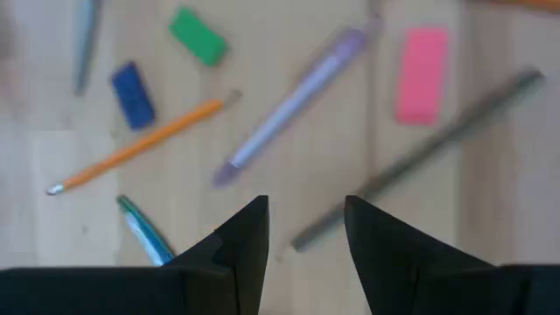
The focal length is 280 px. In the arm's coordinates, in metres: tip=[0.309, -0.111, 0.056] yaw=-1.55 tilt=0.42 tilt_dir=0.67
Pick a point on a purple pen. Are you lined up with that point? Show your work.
Purple pen: at (351, 42)
Going straight down, the gripper lands at: (326, 189)
Error right in the picture ~ 0.015 m
Error up in the picture ~ 0.085 m
Picture right, in the arm's axes = (cos(yaw), sin(yaw)) = (cos(-1.55), sin(-1.55)) = (0.021, -1.000)
Picture up, in the arm's axes = (-sin(yaw), cos(yaw)) = (1.000, 0.021)
Move = error right * picture right + error up * picture up = 0.015 * (0.021, -1.000) + 0.085 * (1.000, 0.021) = (0.085, -0.013) m
Target = tip + move = (0.309, -0.111) + (0.085, -0.013) = (0.394, -0.124) m
Distance to move = sqrt(0.085**2 + (-0.013)**2) = 0.086 m
Lined up (within 0.02 m)? 0.086 >= 0.02, so no
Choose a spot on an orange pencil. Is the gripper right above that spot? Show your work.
Orange pencil: at (213, 105)
Going straight down, the gripper lands at: (326, 189)
Error right in the picture ~ -0.075 m
Error up in the picture ~ 0.054 m
Picture right, in the arm's axes = (cos(yaw), sin(yaw)) = (cos(-1.55), sin(-1.55)) = (0.021, -1.000)
Picture up, in the arm's axes = (-sin(yaw), cos(yaw)) = (1.000, 0.021)
Move = error right * picture right + error up * picture up = -0.075 * (0.021, -1.000) + 0.054 * (1.000, 0.021) = (0.052, 0.076) m
Target = tip + move = (0.309, -0.111) + (0.052, 0.076) = (0.361, -0.035) m
Distance to move = sqrt(0.052**2 + 0.076**2) = 0.092 m
Lined up (within 0.02 m)? 0.092 >= 0.02, so no
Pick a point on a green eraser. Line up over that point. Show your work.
Green eraser: at (205, 43)
Going straight down, the gripper lands at: (326, 189)
Error right in the picture ~ -0.079 m
Error up in the picture ~ 0.094 m
Picture right, in the arm's axes = (cos(yaw), sin(yaw)) = (cos(-1.55), sin(-1.55)) = (0.021, -1.000)
Picture up, in the arm's axes = (-sin(yaw), cos(yaw)) = (1.000, 0.021)
Move = error right * picture right + error up * picture up = -0.079 * (0.021, -1.000) + 0.094 * (1.000, 0.021) = (0.092, 0.081) m
Target = tip + move = (0.309, -0.111) + (0.092, 0.081) = (0.401, -0.030) m
Distance to move = sqrt(0.092**2 + 0.081**2) = 0.123 m
Lined up already (within 0.02 m)? 0.123 >= 0.02, so no
